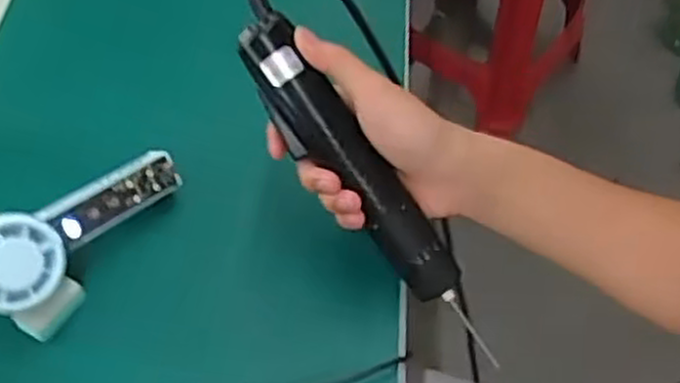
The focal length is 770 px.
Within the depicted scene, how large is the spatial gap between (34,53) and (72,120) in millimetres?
65

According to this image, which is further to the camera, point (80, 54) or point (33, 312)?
point (80, 54)

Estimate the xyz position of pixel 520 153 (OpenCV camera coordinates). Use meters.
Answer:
(0.110, -0.023, 0.468)

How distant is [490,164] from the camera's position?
1.493ft

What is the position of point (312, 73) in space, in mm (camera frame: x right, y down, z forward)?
(-16, -70, 461)

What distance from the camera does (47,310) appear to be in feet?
1.611

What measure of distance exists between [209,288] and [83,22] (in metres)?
0.274

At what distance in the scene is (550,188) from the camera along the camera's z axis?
46.7 cm

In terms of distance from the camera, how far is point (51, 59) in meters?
0.661

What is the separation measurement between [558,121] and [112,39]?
1.123 metres

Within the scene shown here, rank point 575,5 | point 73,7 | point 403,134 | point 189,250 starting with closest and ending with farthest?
point 403,134
point 189,250
point 73,7
point 575,5

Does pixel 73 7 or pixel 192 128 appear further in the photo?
pixel 192 128

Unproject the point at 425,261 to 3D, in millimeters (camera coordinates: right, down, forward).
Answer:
(53, 43, 477)

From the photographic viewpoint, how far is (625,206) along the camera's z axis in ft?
1.558

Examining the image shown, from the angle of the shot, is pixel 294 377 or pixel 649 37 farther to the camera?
pixel 649 37

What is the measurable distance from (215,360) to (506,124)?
1.208 meters

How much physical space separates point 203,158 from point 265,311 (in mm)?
223

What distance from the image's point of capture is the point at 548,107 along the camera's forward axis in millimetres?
1596

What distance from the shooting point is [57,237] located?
0.484m

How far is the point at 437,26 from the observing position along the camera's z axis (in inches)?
69.95

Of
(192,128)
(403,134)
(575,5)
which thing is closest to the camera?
(403,134)

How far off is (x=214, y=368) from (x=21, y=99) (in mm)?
307

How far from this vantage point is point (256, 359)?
0.506 m
